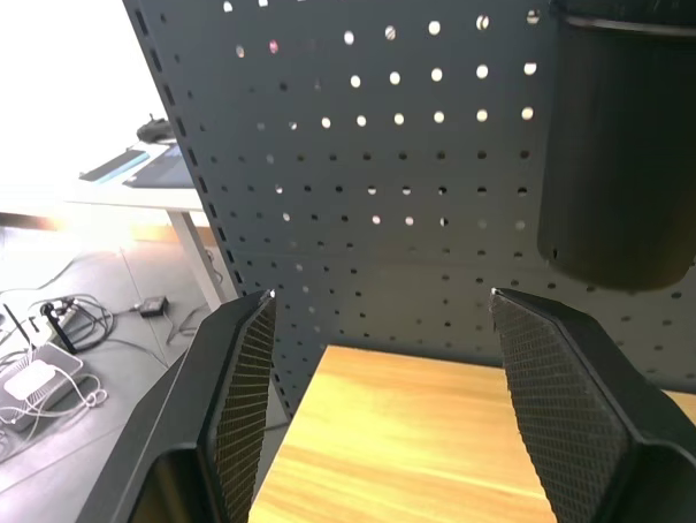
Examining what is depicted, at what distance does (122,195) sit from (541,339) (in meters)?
1.108

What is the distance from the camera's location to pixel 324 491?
31.3cm

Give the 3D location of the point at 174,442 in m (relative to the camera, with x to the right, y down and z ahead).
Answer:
(-0.023, 0.024, 0.060)

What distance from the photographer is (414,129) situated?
0.277 meters

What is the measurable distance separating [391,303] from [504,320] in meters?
0.279

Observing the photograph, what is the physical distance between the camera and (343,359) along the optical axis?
15.93 inches

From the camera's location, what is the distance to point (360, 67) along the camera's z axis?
0.870ft

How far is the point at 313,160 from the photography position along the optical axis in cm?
32.1

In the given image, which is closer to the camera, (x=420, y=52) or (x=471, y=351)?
(x=420, y=52)

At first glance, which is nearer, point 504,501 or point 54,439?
point 504,501

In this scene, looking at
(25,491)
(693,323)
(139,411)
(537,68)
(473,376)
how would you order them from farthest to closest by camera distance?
(25,491)
(473,376)
(693,323)
(537,68)
(139,411)

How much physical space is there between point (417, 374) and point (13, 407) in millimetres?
1387

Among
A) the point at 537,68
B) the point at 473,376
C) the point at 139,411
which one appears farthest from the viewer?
the point at 473,376

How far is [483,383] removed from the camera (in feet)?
1.173

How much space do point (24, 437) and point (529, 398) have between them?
1.486 meters

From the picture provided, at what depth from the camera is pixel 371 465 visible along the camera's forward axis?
322mm

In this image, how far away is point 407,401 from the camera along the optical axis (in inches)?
14.11

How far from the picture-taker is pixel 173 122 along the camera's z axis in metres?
0.350

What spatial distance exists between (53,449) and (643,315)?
4.426 ft

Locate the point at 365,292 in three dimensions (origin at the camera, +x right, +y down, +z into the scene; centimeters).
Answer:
(1.4, 2.6, 38.2)

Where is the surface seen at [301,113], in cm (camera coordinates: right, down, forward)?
(-3.1, -9.8, 30.0)

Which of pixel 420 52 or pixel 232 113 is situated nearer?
pixel 420 52

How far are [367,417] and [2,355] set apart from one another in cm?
163.3
